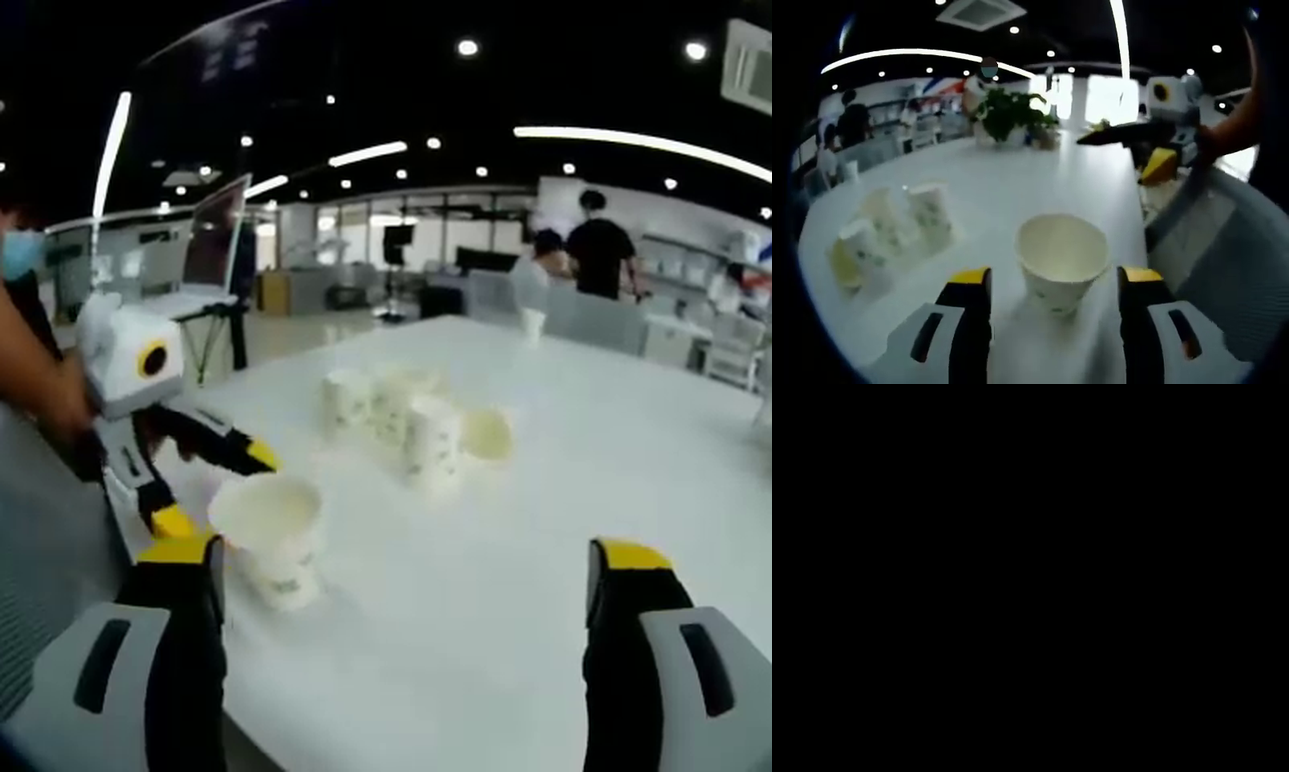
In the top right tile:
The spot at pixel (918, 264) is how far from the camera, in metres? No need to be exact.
Estimated at 0.17 metres.
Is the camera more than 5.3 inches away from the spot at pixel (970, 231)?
yes
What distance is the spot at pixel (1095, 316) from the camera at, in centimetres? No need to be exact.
14 centimetres or so.
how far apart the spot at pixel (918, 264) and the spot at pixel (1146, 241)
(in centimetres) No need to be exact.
It comes to 37 centimetres.
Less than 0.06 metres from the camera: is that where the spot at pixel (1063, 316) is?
no
